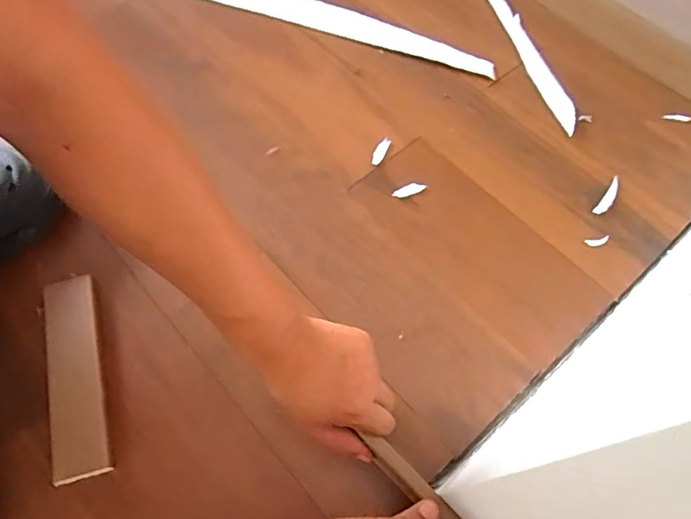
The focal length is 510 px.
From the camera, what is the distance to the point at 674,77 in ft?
2.165

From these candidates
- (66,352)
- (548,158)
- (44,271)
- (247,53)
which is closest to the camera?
(66,352)

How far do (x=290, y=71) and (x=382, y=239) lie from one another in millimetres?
278

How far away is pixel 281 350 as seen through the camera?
402 millimetres

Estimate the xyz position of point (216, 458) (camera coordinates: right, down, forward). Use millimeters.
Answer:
(-119, 183, 461)

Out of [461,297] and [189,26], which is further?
[189,26]

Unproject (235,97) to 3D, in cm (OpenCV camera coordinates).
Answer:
(-14.1, -20.7, 66.7)

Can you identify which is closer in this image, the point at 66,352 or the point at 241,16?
the point at 66,352

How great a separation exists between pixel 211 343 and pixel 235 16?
480mm

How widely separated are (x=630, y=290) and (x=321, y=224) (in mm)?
334

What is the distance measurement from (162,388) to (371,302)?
0.744 ft

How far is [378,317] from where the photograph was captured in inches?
20.83

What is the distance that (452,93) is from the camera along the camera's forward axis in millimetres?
670

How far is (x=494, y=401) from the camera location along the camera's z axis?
0.482 meters

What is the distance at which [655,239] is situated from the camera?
1.843 feet

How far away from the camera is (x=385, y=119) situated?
2.118 feet

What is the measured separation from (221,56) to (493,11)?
38.4cm

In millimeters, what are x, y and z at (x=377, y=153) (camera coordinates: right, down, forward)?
(38, -126, 617)

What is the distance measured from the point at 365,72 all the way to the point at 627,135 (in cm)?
33.6

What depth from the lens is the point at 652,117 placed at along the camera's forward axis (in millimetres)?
635

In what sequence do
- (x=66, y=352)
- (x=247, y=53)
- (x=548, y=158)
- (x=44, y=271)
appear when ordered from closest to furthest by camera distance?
(x=66, y=352) < (x=44, y=271) < (x=548, y=158) < (x=247, y=53)

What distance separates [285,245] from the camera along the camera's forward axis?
56.9 cm

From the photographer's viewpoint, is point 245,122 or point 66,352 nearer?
point 66,352
